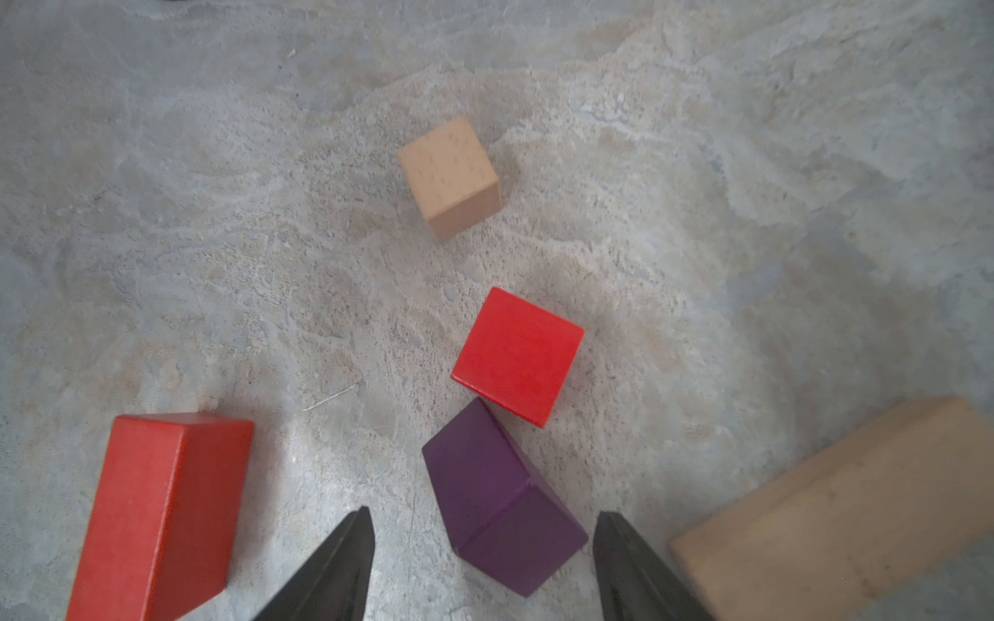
(1) Planning a pinch grasp on the pale wooden cube at (x=452, y=177): how wide is it?
Solution: It measures about 1.2 inches.
(2) The pale wooden cube at (x=452, y=177) or the red cube at (x=517, y=354): which one is nearer the camera?
Solution: The red cube is the nearer one.
(3) Width across the red cube at (x=517, y=354), please.
Solution: Close to 1.2 inches.
(4) If I'm looking through this camera, how far away is the long red block?
Solution: Estimated at 4.3 inches.
(5) If I drew a straight line from the red cube at (x=517, y=354) to the long red block at (x=161, y=517), how long would it be?
Solution: approx 4.8 inches
